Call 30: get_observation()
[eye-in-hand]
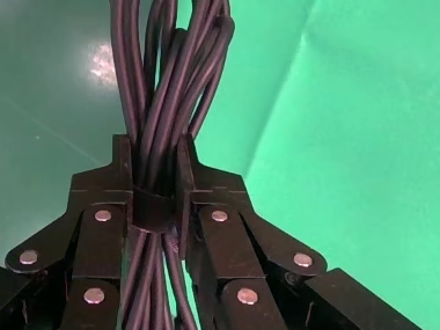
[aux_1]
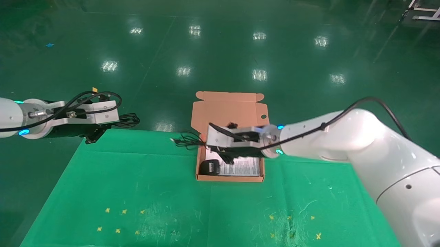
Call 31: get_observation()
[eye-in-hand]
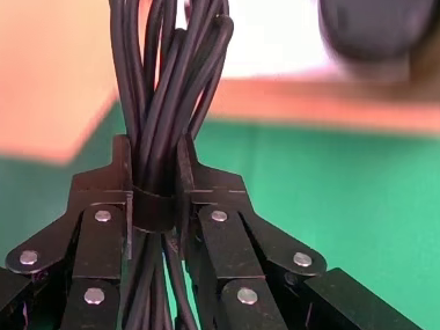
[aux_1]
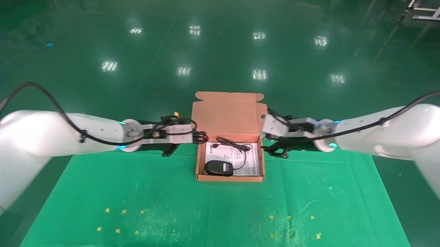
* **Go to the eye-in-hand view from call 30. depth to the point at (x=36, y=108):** 519mm
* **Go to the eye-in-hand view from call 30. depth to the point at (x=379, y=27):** 366mm
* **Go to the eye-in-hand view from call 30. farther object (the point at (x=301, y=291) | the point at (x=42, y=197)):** the point at (x=42, y=197)
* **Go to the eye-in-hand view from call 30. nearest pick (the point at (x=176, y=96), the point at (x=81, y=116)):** the point at (x=176, y=96)
